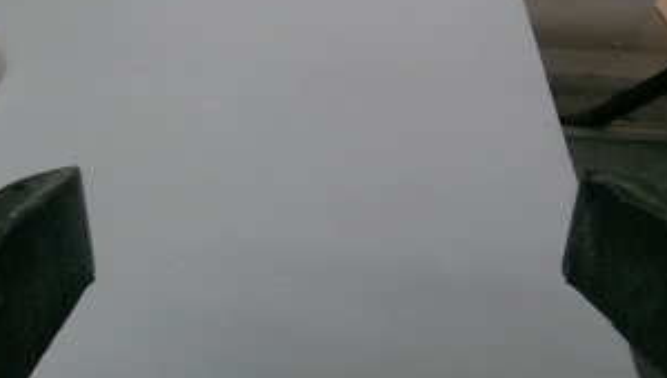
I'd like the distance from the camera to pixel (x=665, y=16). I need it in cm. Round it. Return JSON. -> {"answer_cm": 181}
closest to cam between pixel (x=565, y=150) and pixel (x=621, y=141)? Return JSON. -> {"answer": "pixel (x=565, y=150)"}
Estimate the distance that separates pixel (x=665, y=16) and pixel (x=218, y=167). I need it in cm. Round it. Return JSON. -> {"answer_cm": 213}
